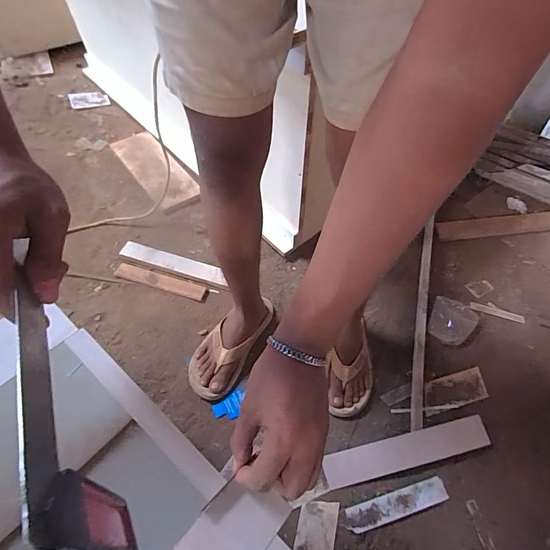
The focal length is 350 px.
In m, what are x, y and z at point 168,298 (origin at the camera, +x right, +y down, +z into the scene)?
(-0.280, 0.062, 0.949)

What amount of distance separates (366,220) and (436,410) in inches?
28.32

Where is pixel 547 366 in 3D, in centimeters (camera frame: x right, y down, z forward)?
(71.6, 24.0, 90.7)

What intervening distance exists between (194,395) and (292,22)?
0.707m

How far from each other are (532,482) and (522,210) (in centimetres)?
86.8

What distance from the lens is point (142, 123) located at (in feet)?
4.569

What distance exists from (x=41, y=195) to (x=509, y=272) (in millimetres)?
1237

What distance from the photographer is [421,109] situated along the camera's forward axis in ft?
0.714

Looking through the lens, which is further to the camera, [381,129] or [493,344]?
[493,344]

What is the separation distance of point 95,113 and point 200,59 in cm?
134.0

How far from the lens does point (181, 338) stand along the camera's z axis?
34.91 inches

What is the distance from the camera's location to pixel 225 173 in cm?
48.4

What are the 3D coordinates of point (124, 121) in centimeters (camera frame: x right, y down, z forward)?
(-60.9, -62.1, 145.4)

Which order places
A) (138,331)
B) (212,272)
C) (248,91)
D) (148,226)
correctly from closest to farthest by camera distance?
1. (248,91)
2. (138,331)
3. (212,272)
4. (148,226)

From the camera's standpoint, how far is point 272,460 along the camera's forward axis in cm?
28.2

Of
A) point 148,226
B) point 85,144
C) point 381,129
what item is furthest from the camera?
point 85,144

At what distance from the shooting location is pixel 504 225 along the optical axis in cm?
120.4

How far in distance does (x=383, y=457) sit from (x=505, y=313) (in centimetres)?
57.1

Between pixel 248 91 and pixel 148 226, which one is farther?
pixel 148 226

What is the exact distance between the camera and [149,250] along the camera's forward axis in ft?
3.396

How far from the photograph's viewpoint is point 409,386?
840 mm

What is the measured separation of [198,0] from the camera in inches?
14.07

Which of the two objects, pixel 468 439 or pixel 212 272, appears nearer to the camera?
pixel 468 439
